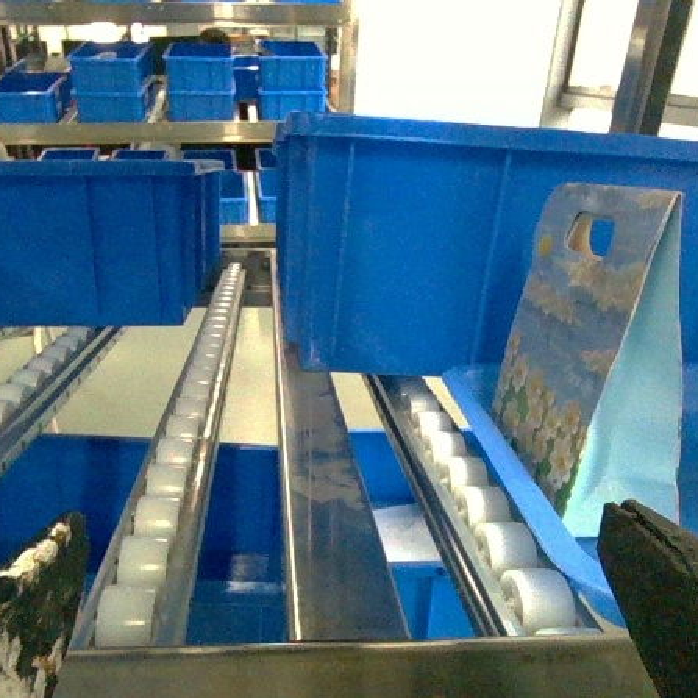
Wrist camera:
- Distance the end effector must still advance to come level with the pale flowered paper gift bag at x=587, y=406? Round it.
- 6 inches
- Give me the side offset to the pale flowered paper gift bag at x=587, y=406, measured from the fingertips. Round it.
- 5 inches to the right
